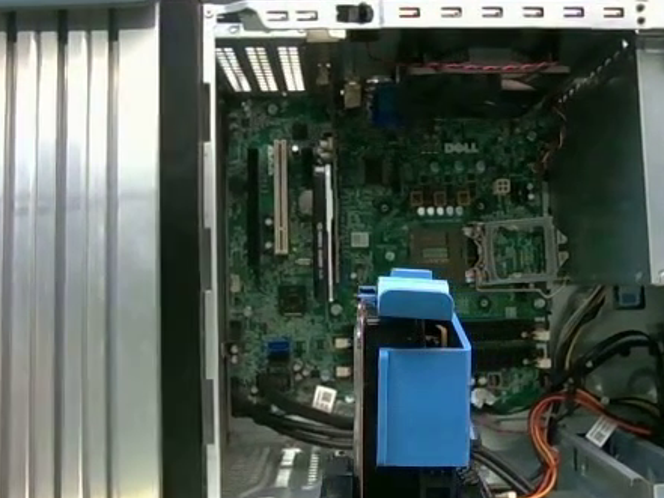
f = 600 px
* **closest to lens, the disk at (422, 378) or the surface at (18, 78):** the disk at (422, 378)
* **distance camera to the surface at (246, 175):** 457 mm
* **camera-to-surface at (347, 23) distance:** 308 mm
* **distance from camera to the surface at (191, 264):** 300 mm
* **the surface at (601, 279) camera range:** 375 mm
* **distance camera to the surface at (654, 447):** 389 mm
